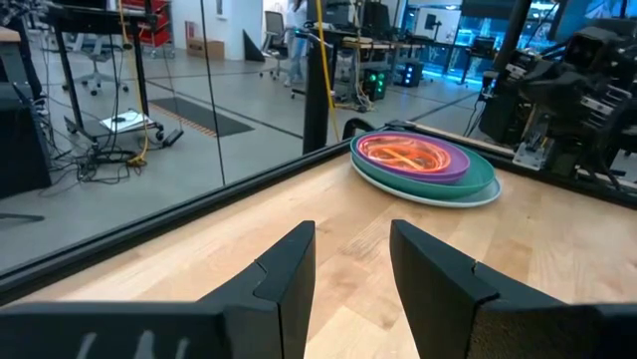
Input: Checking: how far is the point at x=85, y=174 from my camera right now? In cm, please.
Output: 227.3 cm, roughly.
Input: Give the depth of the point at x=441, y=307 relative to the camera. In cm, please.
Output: 7.0 cm.
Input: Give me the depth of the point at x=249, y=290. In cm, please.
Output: Close to 6.1 cm.
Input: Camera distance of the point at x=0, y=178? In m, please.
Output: Close to 1.865 m.
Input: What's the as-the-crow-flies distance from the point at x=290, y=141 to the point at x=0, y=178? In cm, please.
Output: Close to 214.4 cm.
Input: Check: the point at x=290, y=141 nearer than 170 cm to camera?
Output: No.
